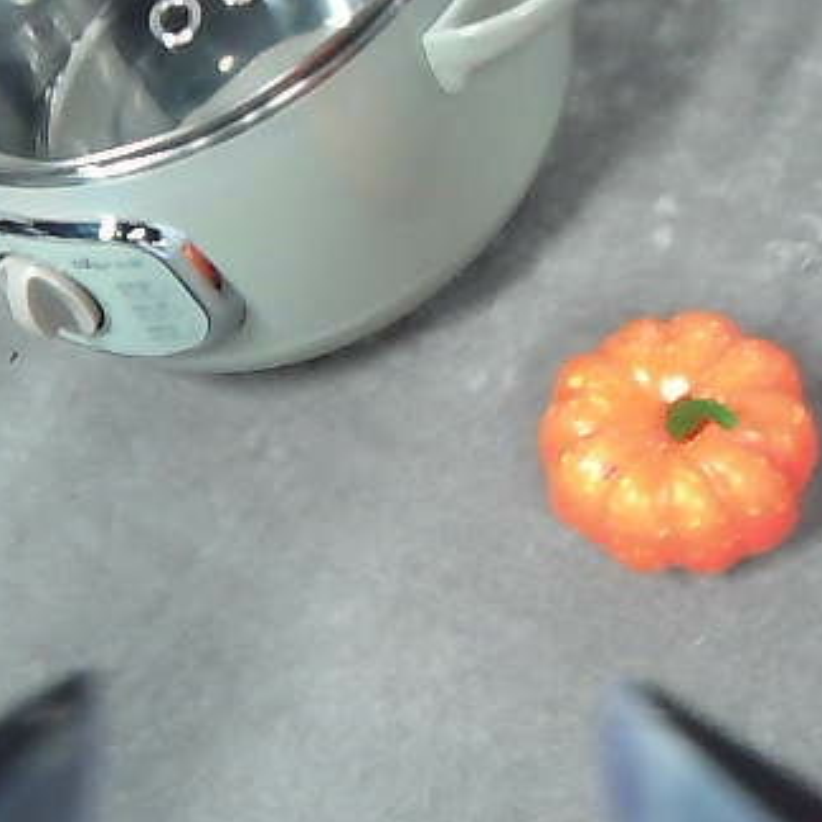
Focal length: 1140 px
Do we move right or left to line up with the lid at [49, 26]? left
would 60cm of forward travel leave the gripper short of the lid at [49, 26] no
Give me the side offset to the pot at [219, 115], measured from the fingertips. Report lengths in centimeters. left 3.8cm
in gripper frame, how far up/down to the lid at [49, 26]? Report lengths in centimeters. up 7.5cm
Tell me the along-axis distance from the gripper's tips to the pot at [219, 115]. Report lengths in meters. 0.226m
